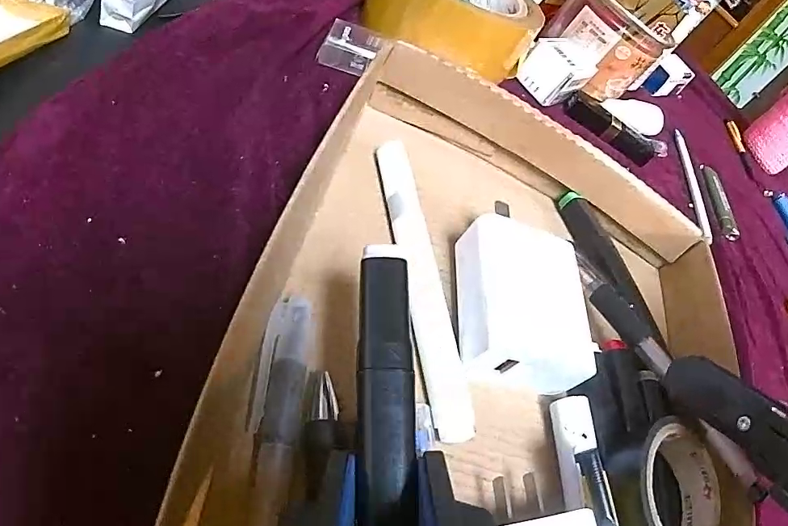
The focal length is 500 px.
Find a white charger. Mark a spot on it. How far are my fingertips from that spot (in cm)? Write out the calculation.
Where the fingertips would meet: pixel (386, 464), depth ≈ 13.1 cm
White charger: pixel (519, 301), depth ≈ 16.6 cm
Forward = object depth − fingertip depth = 16.6 − 13.1 = 3.5 cm
Right of the fingertips ≈ 4.6 cm
Down from the fingertips ≈ -4.6 cm
Distance = √(forward² + right² + down²) = √(3.5² + 4.6² + (-4.6)²) = 7.4 cm
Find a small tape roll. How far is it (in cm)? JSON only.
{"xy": [685, 503], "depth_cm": 16.4}
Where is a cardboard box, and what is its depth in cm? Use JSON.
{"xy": [519, 124], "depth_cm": 21.9}
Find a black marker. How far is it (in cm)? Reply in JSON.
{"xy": [386, 374], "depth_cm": 12.3}
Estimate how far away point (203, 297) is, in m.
0.155
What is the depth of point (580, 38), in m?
0.291
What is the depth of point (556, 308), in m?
0.172
